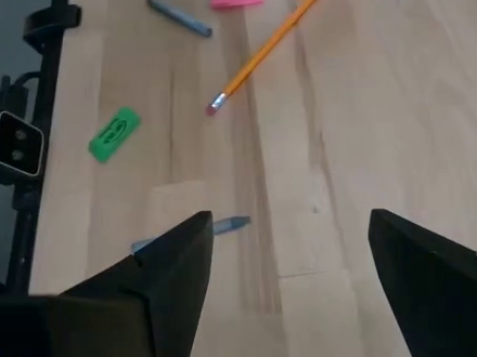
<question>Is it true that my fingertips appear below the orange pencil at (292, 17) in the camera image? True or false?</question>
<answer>True.</answer>
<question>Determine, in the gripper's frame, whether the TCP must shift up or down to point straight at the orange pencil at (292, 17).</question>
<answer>You'd move up.</answer>
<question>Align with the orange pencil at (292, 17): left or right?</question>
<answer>right</answer>
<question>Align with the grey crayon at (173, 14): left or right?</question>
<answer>left</answer>
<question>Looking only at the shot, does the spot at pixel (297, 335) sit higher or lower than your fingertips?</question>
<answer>The spot at pixel (297, 335) is lower in the shot.</answer>
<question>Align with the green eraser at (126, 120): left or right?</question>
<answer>left</answer>
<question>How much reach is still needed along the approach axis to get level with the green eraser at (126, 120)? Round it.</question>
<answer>About 19 cm.</answer>
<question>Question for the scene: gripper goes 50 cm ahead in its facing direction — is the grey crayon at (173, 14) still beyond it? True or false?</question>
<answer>false</answer>
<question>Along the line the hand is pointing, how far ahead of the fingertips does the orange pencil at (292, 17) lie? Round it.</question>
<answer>I'd say 24 cm.</answer>
